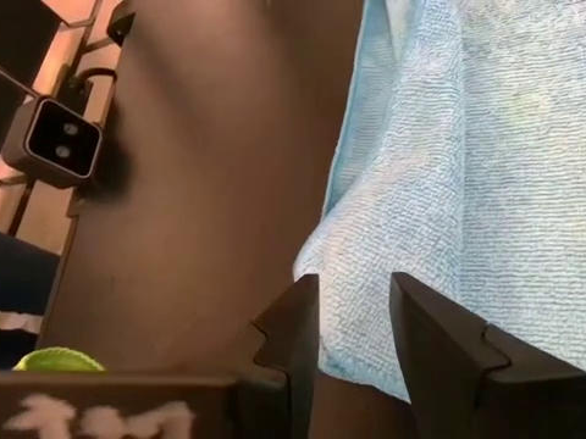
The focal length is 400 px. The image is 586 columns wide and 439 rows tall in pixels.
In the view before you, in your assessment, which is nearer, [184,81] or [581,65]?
[581,65]

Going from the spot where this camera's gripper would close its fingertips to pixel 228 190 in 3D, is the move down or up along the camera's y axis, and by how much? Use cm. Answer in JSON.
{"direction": "up", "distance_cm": 3.5}

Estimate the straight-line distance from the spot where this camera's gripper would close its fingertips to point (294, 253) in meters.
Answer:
0.085

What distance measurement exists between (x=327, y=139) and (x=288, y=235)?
0.055 metres

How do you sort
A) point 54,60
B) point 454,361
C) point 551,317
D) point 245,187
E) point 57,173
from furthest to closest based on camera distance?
point 54,60 → point 57,173 → point 245,187 → point 551,317 → point 454,361

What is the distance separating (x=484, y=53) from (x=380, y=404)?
6.57 inches

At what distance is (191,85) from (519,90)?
0.204 meters

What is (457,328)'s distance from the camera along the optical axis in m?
0.070

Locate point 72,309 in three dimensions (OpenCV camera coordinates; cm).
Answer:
(-13.3, 5.4, 24.6)

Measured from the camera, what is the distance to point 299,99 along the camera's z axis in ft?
0.747

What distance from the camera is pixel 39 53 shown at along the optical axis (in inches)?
87.95

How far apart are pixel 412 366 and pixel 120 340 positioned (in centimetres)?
18.3

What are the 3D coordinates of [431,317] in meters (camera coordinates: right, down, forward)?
(0.027, 0.019, 0.075)

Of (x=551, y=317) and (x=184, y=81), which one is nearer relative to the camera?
(x=551, y=317)

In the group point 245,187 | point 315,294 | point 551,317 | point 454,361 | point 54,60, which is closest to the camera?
point 454,361

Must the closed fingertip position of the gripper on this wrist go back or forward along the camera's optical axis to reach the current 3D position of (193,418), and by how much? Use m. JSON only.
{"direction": "back", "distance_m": 0.072}

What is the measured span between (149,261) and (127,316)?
0.032m

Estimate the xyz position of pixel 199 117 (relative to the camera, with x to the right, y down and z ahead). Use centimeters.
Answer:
(-6.0, -6.6, 26.0)

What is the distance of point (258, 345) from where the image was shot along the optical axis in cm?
6.5

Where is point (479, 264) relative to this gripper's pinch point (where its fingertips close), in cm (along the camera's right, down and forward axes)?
(5.7, -0.1, 4.4)

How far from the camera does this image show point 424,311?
7.9cm

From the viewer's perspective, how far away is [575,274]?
137mm

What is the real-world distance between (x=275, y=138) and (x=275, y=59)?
0.061 m

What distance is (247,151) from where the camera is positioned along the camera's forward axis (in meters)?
0.230

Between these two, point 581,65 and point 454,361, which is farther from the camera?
point 581,65

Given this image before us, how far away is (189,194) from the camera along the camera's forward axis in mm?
238

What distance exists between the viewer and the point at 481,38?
0.623ft
